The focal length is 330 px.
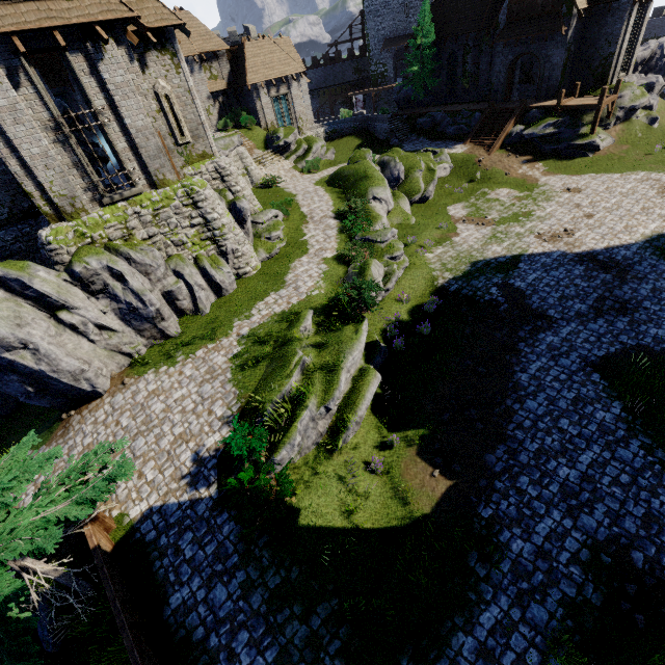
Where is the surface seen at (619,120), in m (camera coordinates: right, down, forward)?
(24.54, -18.15, 28.41)

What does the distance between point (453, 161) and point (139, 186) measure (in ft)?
85.7

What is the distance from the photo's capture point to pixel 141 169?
14703mm

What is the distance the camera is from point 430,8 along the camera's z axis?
37156 millimetres

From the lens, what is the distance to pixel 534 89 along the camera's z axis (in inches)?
1460

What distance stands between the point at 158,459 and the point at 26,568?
12.3 feet

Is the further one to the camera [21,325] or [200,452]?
[21,325]

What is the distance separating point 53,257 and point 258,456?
11737 mm

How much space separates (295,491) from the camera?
9.61 metres

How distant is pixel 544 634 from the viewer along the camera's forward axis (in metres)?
7.64

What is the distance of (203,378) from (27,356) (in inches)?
235

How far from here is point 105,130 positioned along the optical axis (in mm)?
13188

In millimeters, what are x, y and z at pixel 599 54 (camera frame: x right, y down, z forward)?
(22920, -23903, 28594)

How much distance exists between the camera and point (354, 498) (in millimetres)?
10234

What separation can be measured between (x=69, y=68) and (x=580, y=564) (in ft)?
74.0

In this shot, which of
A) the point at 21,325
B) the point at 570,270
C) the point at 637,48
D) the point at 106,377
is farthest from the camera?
the point at 637,48

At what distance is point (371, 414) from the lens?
42.0ft

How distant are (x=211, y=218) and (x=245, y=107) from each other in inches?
1007

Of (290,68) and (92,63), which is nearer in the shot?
(92,63)

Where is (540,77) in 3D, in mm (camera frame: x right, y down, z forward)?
(18630, -22812, 29734)

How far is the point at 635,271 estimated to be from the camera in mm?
16438

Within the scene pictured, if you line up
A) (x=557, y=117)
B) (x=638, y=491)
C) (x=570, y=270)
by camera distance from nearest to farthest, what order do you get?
(x=638, y=491), (x=570, y=270), (x=557, y=117)

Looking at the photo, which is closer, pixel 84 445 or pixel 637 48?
pixel 84 445
